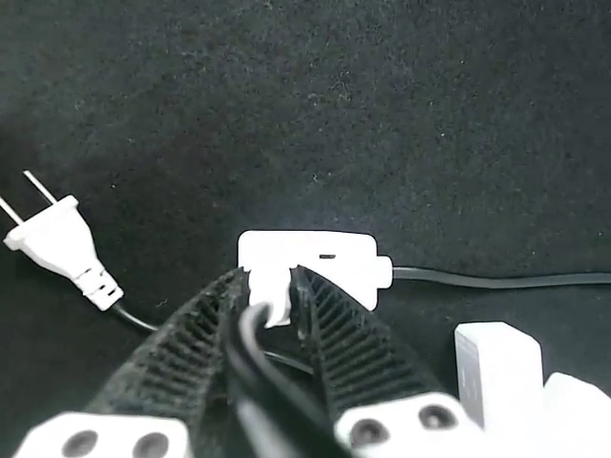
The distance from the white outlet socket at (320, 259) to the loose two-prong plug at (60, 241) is 8.7cm.
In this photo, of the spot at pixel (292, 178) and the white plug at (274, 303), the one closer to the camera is the white plug at (274, 303).
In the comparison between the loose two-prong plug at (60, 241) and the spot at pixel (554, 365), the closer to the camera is the loose two-prong plug at (60, 241).
